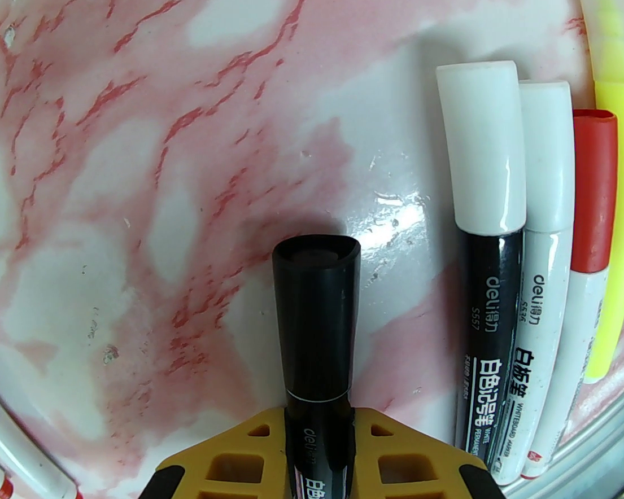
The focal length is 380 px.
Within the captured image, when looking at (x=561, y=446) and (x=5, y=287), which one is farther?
(x=561, y=446)

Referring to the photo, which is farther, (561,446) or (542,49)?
(561,446)

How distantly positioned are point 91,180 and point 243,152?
0.102ft

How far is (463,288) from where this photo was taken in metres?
0.075

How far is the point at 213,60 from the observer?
60mm

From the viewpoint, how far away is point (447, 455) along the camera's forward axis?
0.068m

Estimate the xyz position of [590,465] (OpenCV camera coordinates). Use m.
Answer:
(0.191, 0.152, 0.170)

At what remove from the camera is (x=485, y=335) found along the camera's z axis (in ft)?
0.245

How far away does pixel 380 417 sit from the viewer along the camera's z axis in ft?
0.270

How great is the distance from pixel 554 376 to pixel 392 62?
9.5 centimetres

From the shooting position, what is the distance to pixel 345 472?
3.29 inches

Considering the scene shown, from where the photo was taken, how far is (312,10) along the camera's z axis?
0.192 feet

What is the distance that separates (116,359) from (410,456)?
71mm

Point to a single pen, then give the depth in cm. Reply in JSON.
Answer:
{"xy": [315, 306], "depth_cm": 6.5}

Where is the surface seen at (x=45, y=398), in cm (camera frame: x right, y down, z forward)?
(-7.8, 4.4, 8.3)

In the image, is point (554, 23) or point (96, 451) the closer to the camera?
point (554, 23)

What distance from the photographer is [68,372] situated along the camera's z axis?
0.263 ft

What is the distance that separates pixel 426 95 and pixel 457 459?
0.246 ft
